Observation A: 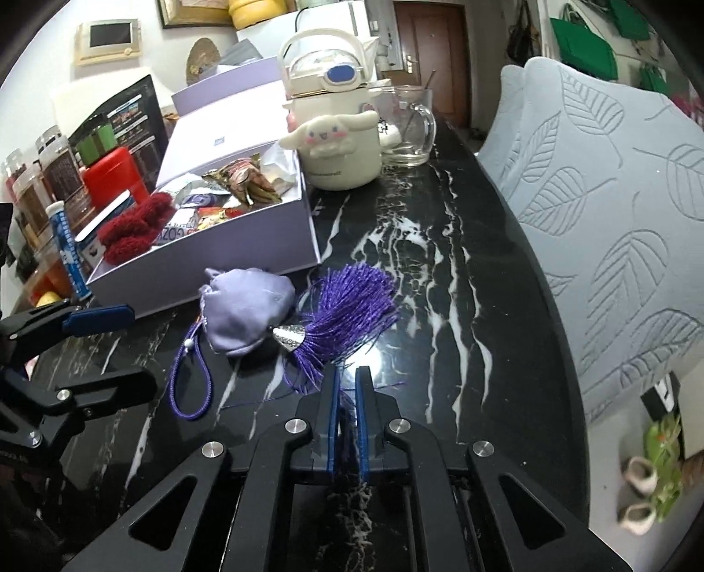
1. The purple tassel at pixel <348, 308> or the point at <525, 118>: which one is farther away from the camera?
The point at <525, 118>.
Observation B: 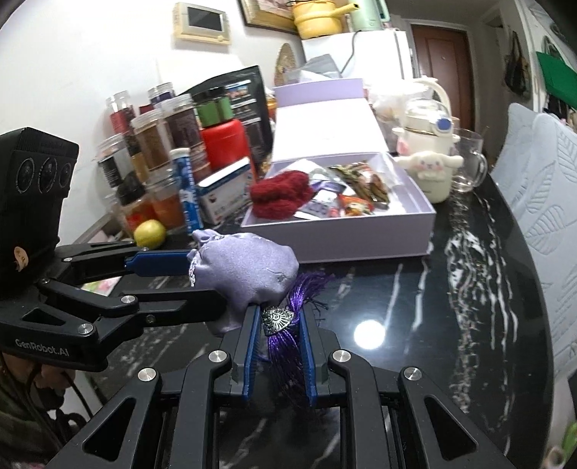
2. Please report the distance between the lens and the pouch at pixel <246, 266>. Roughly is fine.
12 centimetres.
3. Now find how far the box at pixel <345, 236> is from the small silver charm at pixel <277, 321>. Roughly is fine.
16 centimetres.
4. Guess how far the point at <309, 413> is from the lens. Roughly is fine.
14 centimetres.
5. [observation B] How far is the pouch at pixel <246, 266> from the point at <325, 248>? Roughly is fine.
16 centimetres.
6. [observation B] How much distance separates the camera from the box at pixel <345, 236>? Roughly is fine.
25 centimetres.
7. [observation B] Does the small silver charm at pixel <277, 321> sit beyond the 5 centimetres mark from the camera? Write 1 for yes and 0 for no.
1
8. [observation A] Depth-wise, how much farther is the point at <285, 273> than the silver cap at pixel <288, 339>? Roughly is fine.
5 centimetres.
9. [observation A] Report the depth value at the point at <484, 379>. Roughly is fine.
13 centimetres.
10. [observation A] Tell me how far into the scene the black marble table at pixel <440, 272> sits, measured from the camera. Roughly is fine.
19 centimetres.
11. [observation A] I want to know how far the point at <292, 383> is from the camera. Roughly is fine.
15 centimetres.
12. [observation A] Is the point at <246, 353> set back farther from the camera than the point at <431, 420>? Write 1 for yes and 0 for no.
1
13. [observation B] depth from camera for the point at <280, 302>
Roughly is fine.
12 centimetres.
